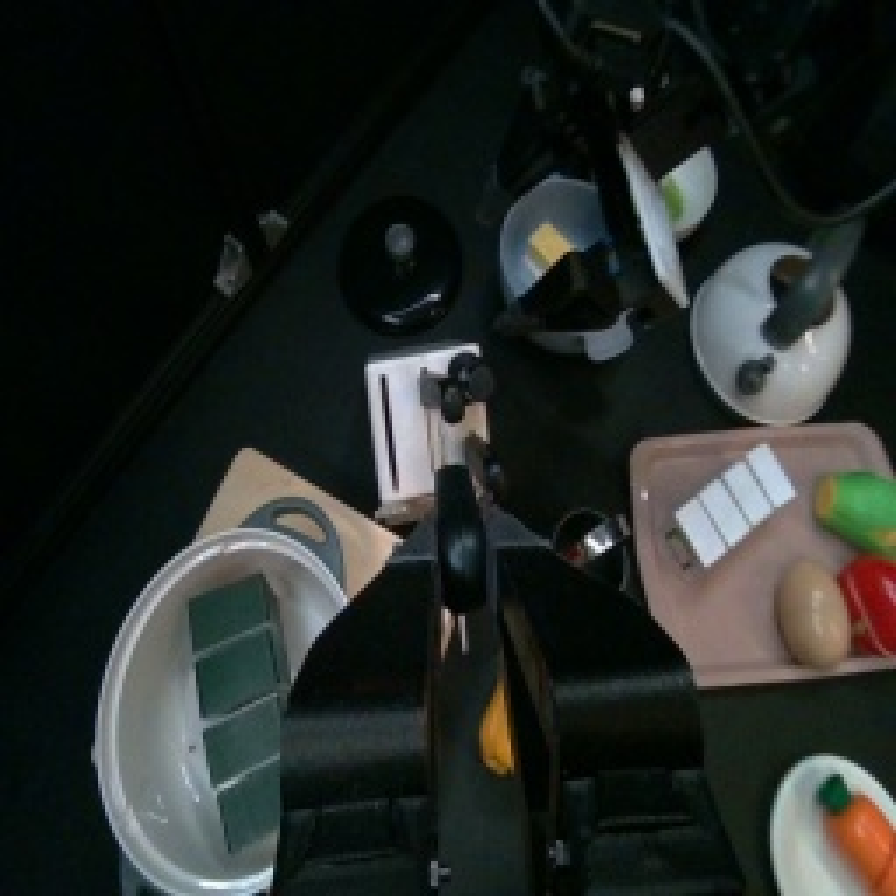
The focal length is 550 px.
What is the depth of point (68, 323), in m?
0.35
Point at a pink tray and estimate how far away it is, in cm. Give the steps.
Position in the image: (722, 617)
Opposite edges: (639, 563), (853, 549)
Size in pixels = √((853 − 639)² + (563 − 549)²) = 214 px
Actual size ≈ 15.7 cm
Distance from the camera = focal length × actual size / size in pixels = 550 × 15.7 / 214 = 40.4 cm
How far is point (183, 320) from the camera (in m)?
0.43
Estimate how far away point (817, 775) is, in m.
0.35
